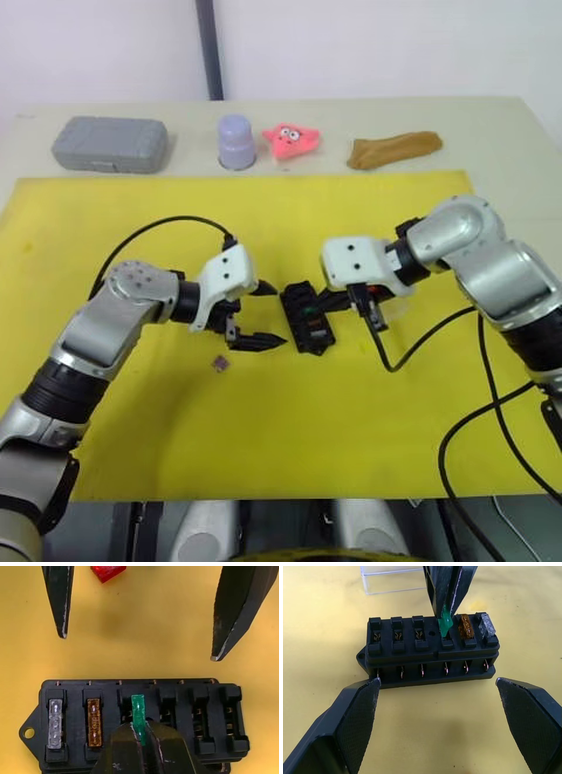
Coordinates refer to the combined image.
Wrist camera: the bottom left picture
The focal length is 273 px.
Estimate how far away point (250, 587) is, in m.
0.108
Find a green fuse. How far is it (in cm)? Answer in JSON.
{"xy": [137, 717], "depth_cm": 10.3}
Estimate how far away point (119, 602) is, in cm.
15.6
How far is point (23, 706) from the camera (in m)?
0.135
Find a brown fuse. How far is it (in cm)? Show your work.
Pixel: (93, 723)
Edge pixels: (93, 698), (95, 747)
Apparent size = sqrt((95 - 93)^2 + (747 - 698)^2) = 49 px
Physical size: about 2.1 cm
Depth = focal length * physical size / apparent size = 273 * 2.1 / 49 = 11.7 cm
